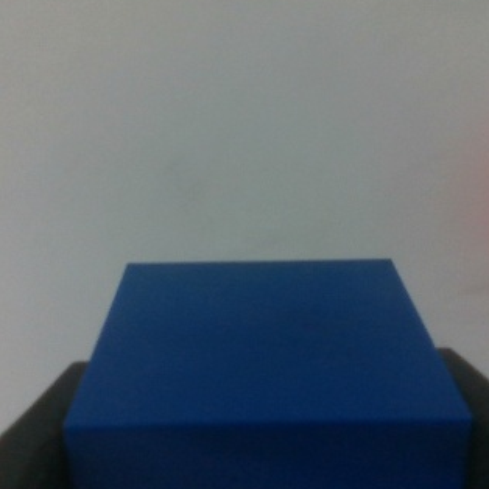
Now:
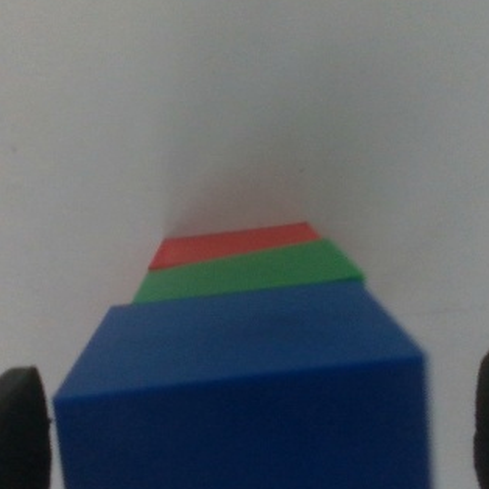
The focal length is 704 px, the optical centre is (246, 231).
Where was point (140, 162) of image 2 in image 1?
out of view
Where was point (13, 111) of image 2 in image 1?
out of view
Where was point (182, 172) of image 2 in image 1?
out of view
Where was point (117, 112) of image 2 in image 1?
out of view
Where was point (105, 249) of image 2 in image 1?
out of view
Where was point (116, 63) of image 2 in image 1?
out of view
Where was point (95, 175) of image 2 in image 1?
out of view
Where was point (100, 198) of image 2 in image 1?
out of view
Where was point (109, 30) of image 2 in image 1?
out of view
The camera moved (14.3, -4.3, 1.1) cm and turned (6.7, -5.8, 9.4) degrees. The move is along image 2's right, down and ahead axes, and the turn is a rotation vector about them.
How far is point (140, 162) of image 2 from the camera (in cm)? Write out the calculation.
Match in image 1: out of view, so can't triangulate
Depth by eye ≈ 21.8 cm
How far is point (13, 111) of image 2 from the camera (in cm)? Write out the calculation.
Match in image 1: out of view, so can't triangulate
Depth by eye ≈ 21.4 cm
